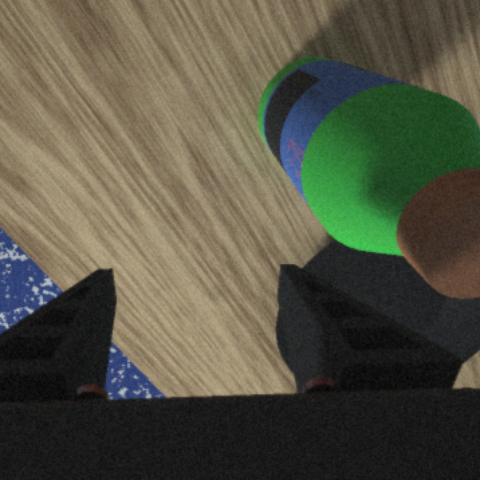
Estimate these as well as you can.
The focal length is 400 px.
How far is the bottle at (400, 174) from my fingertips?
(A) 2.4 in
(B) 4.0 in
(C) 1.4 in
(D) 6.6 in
A
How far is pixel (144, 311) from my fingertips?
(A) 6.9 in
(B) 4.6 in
A
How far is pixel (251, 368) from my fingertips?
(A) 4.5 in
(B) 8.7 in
B
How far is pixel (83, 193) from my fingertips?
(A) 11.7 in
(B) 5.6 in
B
